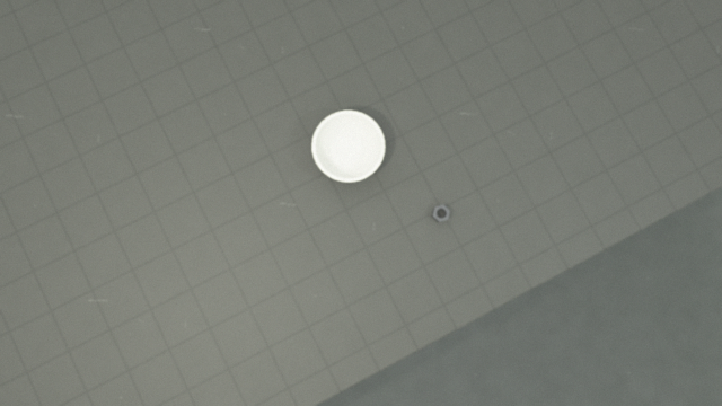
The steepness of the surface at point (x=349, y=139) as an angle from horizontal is 2°.
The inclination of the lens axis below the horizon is 83°.
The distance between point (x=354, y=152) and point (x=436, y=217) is 5 inches.
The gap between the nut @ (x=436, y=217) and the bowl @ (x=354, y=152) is 3 inches.
